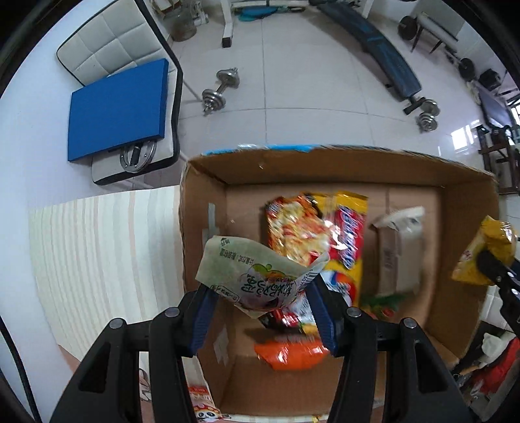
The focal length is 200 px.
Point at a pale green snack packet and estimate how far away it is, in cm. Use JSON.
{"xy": [257, 273], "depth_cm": 8.5}
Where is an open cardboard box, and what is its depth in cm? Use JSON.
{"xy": [201, 208], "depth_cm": 15.7}
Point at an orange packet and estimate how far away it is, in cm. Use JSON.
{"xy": [292, 355], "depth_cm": 16.7}
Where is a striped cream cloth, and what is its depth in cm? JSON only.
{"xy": [97, 254], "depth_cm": 25.3}
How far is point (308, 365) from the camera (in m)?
0.166
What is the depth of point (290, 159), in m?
0.137
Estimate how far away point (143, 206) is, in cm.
24.4
